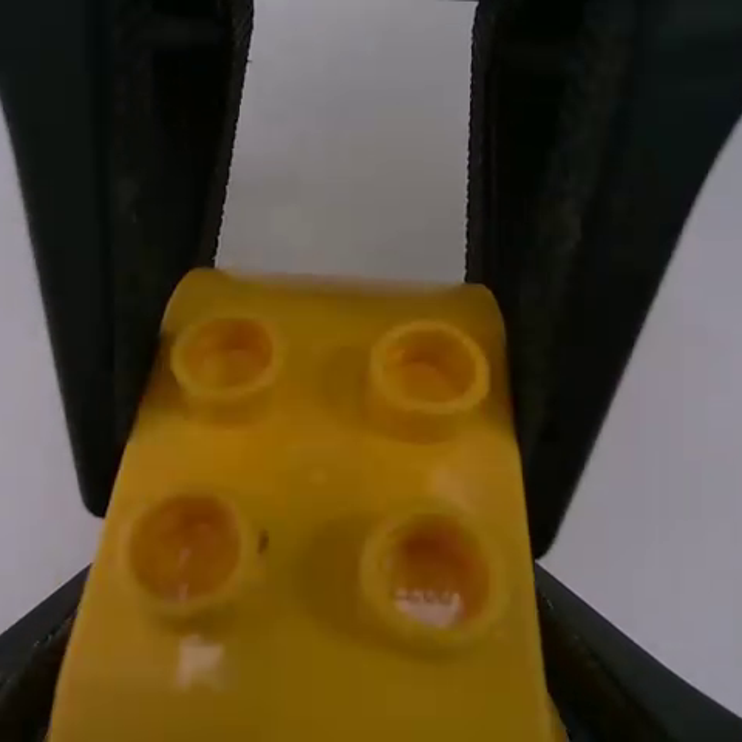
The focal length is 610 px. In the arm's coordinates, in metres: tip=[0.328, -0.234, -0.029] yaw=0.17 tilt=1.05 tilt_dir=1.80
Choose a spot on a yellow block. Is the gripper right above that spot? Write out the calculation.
Yellow block: at (313, 568)
Spot straight below the gripper: (303, 595)
Error right in the image ≈ 0.006 m
Error up in the image ≈ -0.010 m, after correcting for the viewing angle (in raw pixels, the point is above the landing spot)
Image right, in the arm's axes = (cos(yaw), sin(yaw)) = (cos(0.17), sin(0.17)) = (0.986, 0.169)
Image up, in the arm's axes = (-sin(yaw), cos(yaw)) = (-0.169, 0.986)
Move = error right * image right + error up * image up = 0.006 * (0.986, 0.169) + (-0.010) * (-0.169, 0.986) = (0.008, -0.009) m
Target = tip + move = (0.328, -0.234) + (0.008, -0.009) = (0.336, -0.243) m
Length of the move = sqrt(0.008^2 + (-0.009)^2) = 0.012 m
Lined up (within 0.02 m)? 0.012 < 0.02, so yes
